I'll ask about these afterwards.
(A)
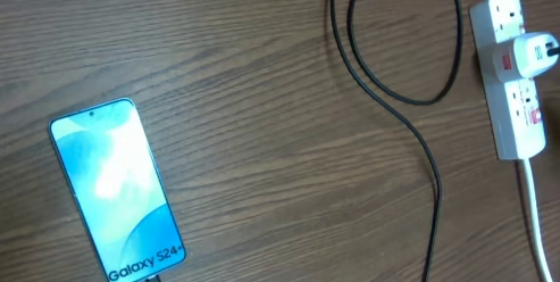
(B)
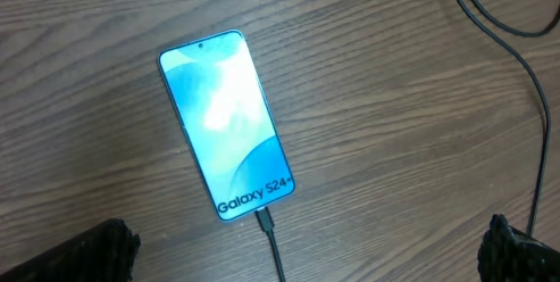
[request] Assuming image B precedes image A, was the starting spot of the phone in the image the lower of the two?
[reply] no
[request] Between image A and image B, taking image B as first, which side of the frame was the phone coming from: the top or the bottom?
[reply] the top
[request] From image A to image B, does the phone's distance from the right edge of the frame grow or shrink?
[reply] shrink
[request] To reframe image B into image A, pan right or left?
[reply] right
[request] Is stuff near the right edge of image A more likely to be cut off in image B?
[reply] yes
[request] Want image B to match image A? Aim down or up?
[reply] up
